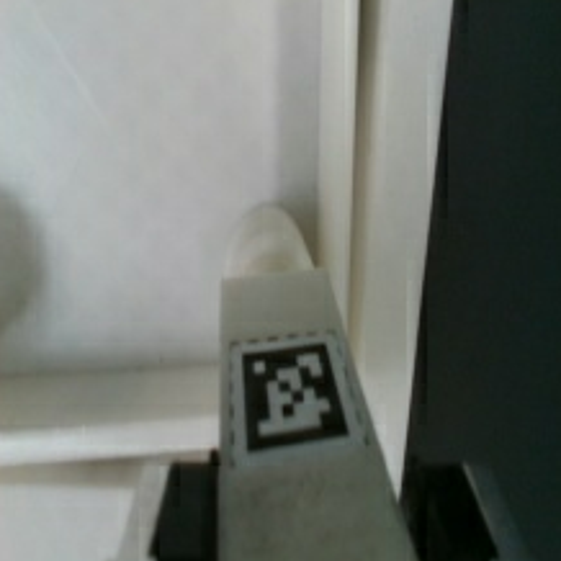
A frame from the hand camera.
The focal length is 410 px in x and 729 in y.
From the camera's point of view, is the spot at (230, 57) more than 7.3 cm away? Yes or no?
yes
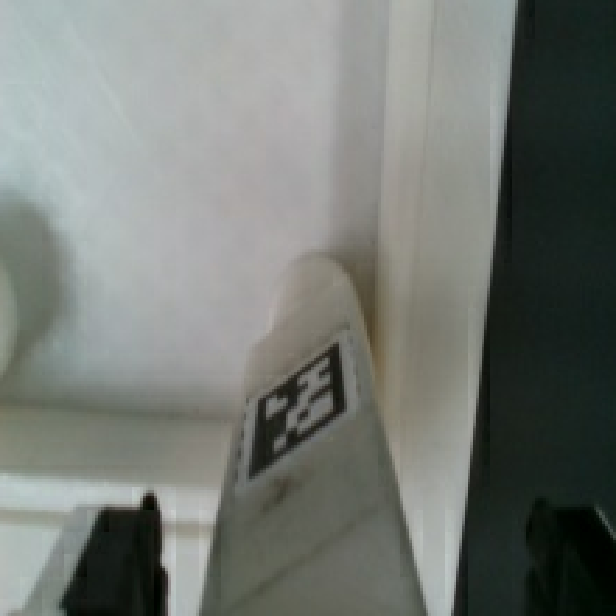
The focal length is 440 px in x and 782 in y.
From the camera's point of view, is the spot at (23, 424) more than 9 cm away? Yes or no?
yes
